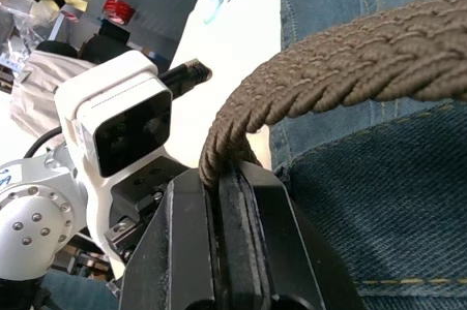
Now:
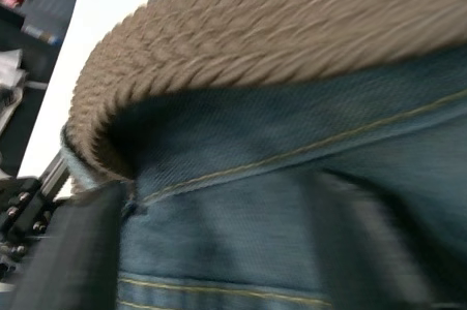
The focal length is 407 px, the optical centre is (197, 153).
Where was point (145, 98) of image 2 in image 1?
moved
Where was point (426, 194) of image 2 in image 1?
out of view
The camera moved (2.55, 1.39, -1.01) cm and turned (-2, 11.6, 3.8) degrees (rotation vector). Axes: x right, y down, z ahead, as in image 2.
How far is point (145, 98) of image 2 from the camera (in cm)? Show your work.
Match in image 1: it moved, so can't triangulate
Depth: about 9.7 cm
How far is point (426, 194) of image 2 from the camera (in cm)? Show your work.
Match in image 1: out of view, so can't triangulate
Depth: about 7.8 cm
